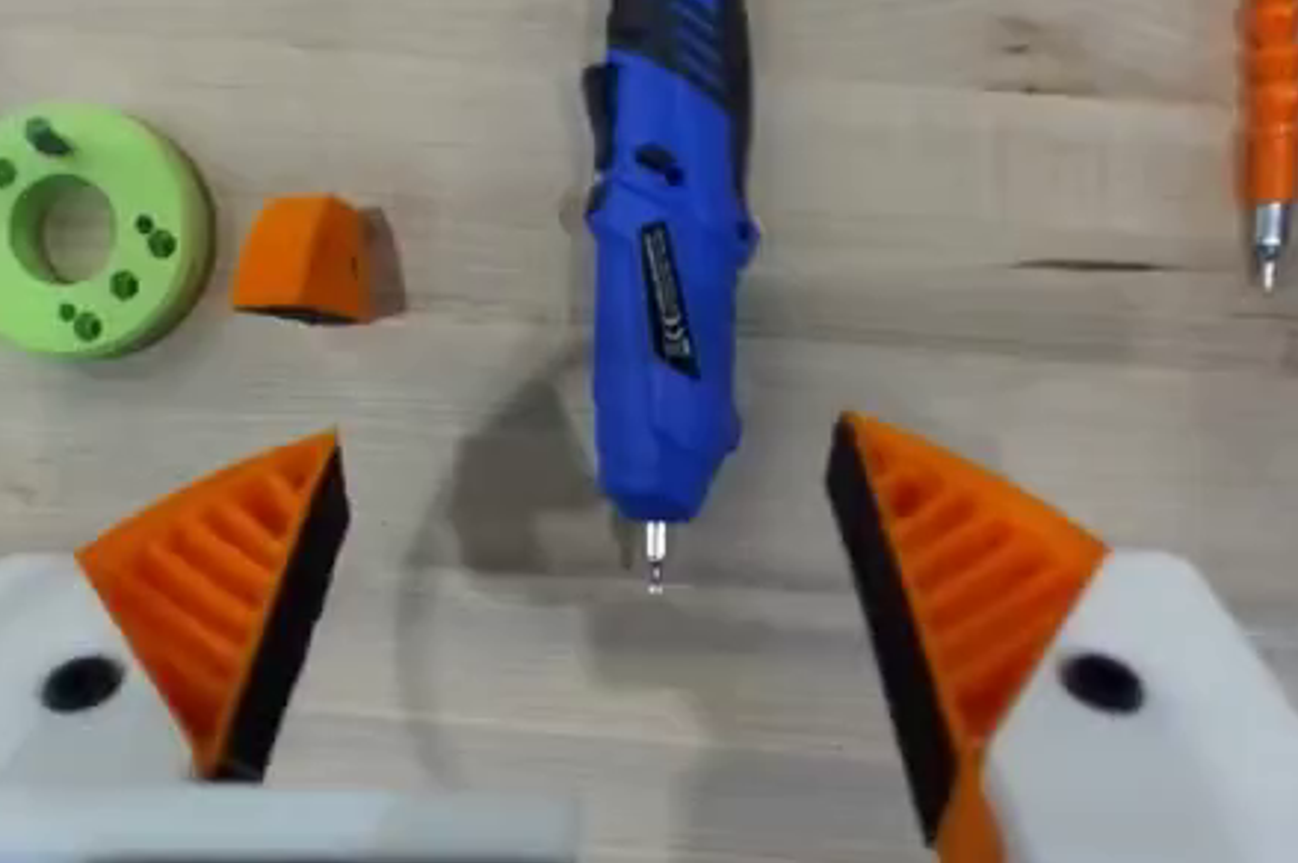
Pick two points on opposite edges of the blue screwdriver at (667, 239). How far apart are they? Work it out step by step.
True size ~ 5.5 cm
Opposite edges: (593, 241), (755, 238)
Size in the image = sqrt((755 - 593)**2 + (241 - 238)**2) = 162 px
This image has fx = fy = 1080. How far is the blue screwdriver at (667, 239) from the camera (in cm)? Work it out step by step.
Distance from the camera = focal length * true size / size in the image = 1080 * 5.5 / 162 = 36.7 cm
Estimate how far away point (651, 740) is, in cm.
38.6
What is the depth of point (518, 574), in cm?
38.7
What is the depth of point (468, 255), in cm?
38.6
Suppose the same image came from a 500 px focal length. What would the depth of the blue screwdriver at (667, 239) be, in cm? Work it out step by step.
Distance from the camera = focal length * true size / size in the image = 500 * 5.5 / 162 = 17.0 cm
